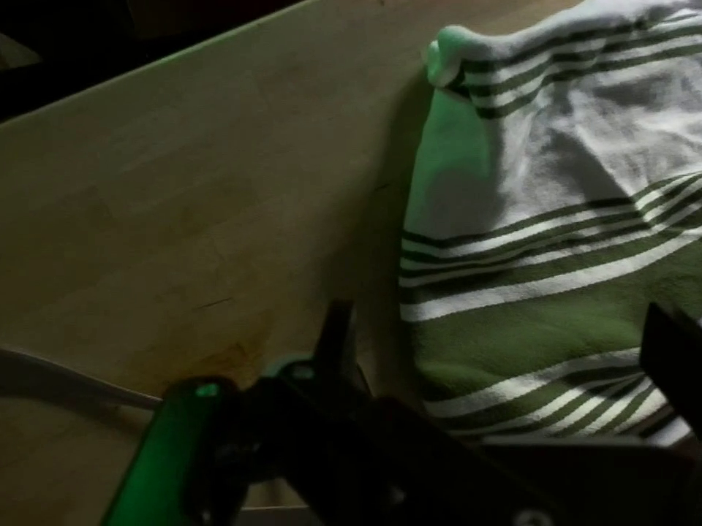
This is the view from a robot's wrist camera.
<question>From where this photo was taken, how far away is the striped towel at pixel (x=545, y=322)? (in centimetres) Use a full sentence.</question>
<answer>The striped towel at pixel (x=545, y=322) has a depth from the camera of 34.7cm.</answer>
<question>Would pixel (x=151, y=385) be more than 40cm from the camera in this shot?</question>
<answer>No.</answer>
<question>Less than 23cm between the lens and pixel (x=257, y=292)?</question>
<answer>No.</answer>
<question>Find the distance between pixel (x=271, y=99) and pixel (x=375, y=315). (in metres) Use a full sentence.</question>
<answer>The distance separating pixel (x=271, y=99) and pixel (x=375, y=315) is roughly 0.147m.</answer>
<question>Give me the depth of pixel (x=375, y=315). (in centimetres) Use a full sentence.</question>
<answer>Looking through the camera, pixel (x=375, y=315) is about 34.8cm away.</answer>
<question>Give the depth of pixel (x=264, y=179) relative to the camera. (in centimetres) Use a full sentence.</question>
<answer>In camera coordinates, pixel (x=264, y=179) has a depth of 32.1cm.</answer>
